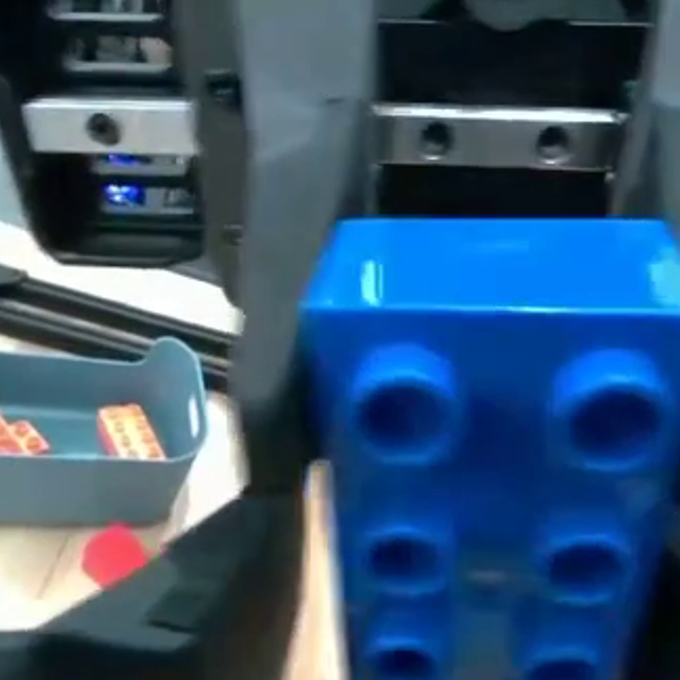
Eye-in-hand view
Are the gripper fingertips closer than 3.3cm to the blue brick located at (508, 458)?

no

